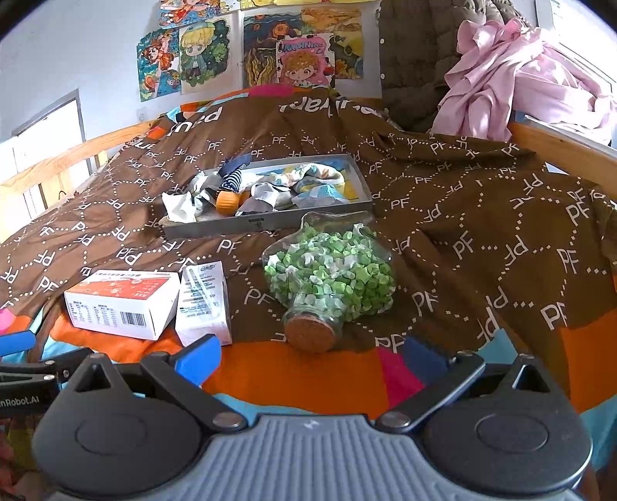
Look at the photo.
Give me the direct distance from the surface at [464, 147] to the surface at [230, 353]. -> 487 mm
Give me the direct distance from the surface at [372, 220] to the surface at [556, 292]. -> 207 mm
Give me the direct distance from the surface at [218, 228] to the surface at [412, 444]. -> 424 mm
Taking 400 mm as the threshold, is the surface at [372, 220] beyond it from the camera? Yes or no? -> No
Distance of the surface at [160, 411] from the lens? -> 53 mm
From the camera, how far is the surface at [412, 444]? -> 48 mm
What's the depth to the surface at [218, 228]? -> 426 mm
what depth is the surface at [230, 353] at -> 252 mm
